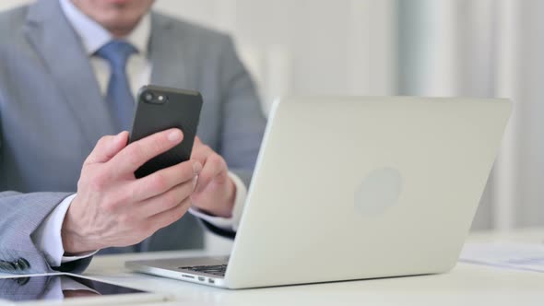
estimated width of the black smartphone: 7 cm
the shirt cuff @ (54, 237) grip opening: 8 cm
